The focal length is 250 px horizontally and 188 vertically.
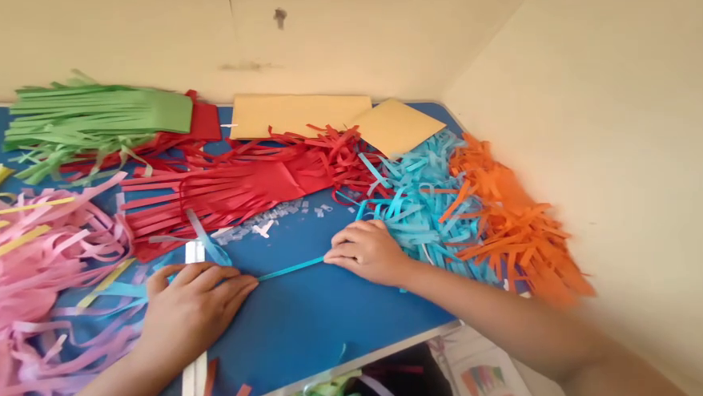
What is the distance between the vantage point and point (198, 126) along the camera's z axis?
447mm

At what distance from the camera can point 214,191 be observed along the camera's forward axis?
403mm

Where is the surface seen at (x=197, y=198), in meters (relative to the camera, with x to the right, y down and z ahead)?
(-0.228, -0.001, 0.392)

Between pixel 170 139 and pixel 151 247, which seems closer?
pixel 151 247

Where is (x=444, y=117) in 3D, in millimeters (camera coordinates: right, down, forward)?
(240, -274, 603)

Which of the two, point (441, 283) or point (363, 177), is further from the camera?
point (363, 177)

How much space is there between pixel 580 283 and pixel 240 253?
573mm

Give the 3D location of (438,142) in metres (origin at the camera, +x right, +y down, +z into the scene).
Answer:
(0.193, -0.164, 0.533)

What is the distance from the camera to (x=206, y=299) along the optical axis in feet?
0.953

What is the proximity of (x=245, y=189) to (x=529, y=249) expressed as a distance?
50.3 centimetres

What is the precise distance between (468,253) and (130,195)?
1.732 feet

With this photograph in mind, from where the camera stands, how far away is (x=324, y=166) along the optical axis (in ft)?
1.455

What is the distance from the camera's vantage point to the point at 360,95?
57.7 cm

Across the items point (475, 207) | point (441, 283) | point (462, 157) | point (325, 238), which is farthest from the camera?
point (462, 157)

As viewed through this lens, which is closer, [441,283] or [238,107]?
[441,283]

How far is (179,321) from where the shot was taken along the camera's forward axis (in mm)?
275

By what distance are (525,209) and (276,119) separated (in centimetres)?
53.1

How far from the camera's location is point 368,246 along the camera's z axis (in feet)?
1.129

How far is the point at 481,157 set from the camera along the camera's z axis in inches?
20.75

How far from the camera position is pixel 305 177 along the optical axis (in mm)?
443

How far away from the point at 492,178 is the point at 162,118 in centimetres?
60.2

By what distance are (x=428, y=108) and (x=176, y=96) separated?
55.1 centimetres

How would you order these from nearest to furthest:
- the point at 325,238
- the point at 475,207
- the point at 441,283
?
the point at 441,283, the point at 325,238, the point at 475,207
